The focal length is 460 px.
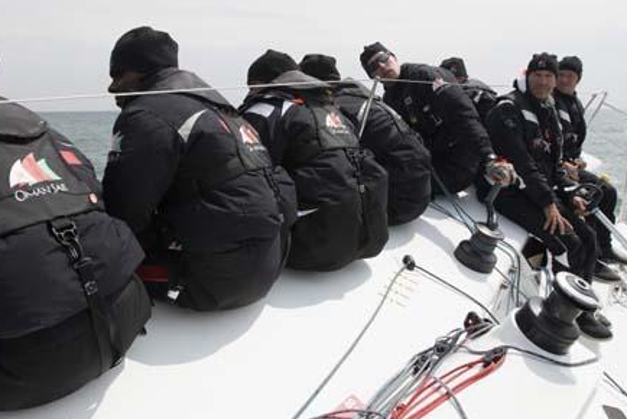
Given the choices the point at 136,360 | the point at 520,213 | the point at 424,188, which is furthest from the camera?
the point at 520,213

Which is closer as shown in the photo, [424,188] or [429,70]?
[424,188]

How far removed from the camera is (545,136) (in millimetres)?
4101

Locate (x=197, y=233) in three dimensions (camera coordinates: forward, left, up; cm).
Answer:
(171, 44, -9)

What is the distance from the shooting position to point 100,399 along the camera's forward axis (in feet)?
4.51

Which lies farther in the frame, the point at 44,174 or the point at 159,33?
the point at 159,33

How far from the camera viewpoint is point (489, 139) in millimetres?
3655

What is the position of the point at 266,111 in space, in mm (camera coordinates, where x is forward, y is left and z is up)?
(2338, 247, 502)

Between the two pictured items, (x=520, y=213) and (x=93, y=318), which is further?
(x=520, y=213)

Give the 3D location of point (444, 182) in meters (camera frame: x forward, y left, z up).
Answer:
(3.84, -1.02, 0.22)

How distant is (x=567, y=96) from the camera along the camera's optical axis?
4783 mm

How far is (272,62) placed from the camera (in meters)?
2.49

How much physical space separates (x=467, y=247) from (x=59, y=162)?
2390 millimetres

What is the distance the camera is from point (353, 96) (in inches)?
124

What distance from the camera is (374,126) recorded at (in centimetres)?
299

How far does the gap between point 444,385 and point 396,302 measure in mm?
817

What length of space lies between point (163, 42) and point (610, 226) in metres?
3.17

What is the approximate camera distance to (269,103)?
94.0 inches

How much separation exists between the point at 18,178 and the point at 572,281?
1.82 meters

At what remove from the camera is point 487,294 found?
2696mm

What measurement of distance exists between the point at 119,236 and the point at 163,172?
34 cm

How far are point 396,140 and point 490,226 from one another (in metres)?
0.90

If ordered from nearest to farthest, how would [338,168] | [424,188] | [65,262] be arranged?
1. [65,262]
2. [338,168]
3. [424,188]
